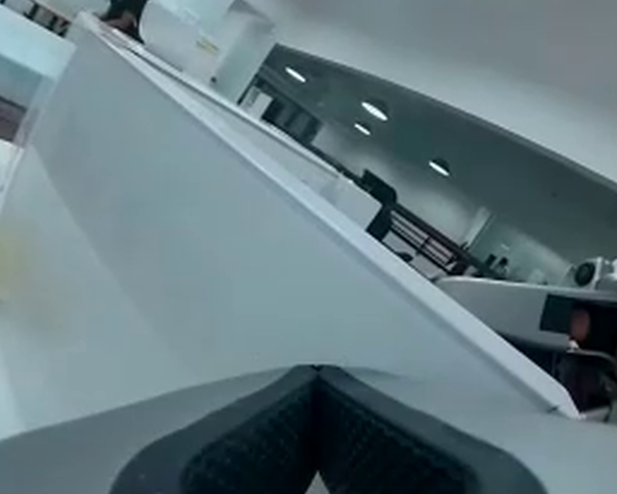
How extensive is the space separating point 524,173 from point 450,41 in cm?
261.4

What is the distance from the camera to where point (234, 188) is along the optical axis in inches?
5.16

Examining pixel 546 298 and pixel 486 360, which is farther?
pixel 546 298

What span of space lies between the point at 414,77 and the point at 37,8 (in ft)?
14.944

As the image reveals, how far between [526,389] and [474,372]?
16mm

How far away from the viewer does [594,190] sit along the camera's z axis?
457.1 centimetres

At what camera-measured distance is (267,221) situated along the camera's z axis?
126mm

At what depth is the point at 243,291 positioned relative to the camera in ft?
0.424

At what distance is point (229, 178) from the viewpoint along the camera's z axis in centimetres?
13.2

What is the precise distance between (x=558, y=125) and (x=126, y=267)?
3.619 meters

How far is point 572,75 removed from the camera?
2.635 metres

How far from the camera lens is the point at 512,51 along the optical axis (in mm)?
2984

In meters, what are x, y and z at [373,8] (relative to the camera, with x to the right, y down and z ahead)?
(0.866, -3.144, 4.115)

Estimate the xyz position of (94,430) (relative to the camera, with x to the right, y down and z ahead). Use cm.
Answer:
(-5.0, 4.5, 7.7)

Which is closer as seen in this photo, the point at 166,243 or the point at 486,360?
the point at 486,360

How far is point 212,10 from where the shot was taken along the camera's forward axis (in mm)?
4670

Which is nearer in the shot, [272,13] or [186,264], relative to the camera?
[186,264]

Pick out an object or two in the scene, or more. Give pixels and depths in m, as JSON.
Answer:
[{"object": "door", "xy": [248, 231], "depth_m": 0.128}]
